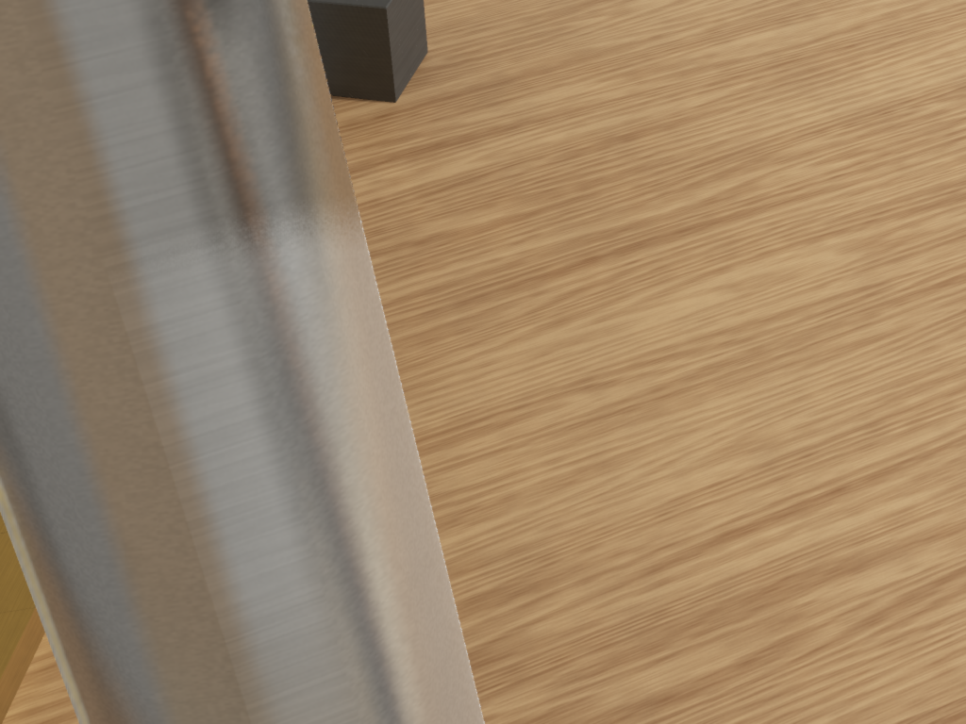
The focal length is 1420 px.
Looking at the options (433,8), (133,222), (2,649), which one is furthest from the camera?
(433,8)

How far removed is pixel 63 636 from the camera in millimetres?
211

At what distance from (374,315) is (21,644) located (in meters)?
0.342

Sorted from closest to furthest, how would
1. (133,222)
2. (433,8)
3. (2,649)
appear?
(133,222) < (2,649) < (433,8)

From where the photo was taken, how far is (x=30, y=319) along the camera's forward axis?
184mm

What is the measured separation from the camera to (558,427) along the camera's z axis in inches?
23.16

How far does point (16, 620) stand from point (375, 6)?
393 mm

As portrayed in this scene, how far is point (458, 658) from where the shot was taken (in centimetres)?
23.3

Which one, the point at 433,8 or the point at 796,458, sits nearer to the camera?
the point at 796,458

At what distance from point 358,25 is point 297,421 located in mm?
602

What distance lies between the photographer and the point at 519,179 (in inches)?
28.70

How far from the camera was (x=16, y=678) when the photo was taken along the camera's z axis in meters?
0.499

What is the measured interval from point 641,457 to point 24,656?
246mm

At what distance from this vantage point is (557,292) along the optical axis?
0.657m

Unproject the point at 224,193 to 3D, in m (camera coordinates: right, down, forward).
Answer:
(-0.034, -0.022, 0.184)

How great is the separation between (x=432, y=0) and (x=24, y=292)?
2.413 ft

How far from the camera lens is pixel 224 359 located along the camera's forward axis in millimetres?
189

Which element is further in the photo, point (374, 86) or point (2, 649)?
point (374, 86)

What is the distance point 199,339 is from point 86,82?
3.6 centimetres

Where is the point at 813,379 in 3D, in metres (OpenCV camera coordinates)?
(0.141, 0.007, 0.603)

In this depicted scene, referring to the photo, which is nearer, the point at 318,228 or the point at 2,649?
the point at 318,228

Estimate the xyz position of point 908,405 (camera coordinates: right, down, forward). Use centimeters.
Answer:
(17.7, 1.8, 58.8)

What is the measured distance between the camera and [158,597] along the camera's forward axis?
0.653 feet
